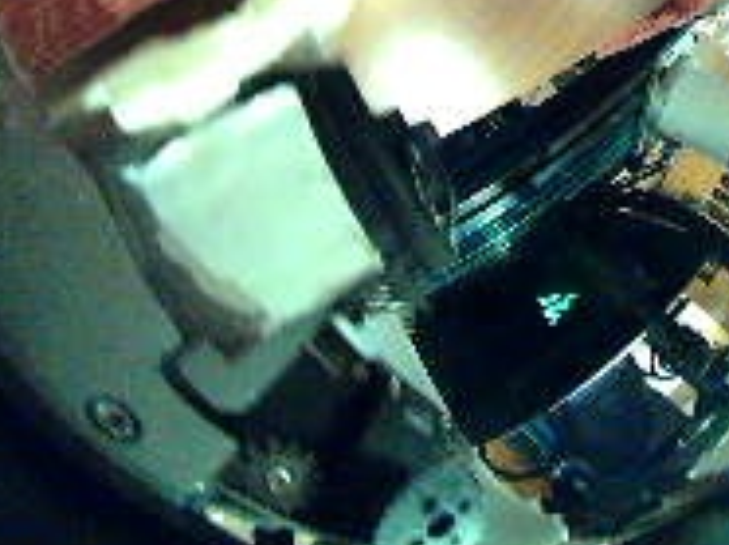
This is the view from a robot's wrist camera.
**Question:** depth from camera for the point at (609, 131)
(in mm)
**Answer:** 228 mm, roughly.

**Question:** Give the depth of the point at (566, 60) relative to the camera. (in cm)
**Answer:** That's 7 cm.

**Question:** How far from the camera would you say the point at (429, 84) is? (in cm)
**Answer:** 7 cm, roughly.

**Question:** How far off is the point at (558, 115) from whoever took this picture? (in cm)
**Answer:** Approximately 20 cm.

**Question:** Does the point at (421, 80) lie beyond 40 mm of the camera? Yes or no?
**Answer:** yes

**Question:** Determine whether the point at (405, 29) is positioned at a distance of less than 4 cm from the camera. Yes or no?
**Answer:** no

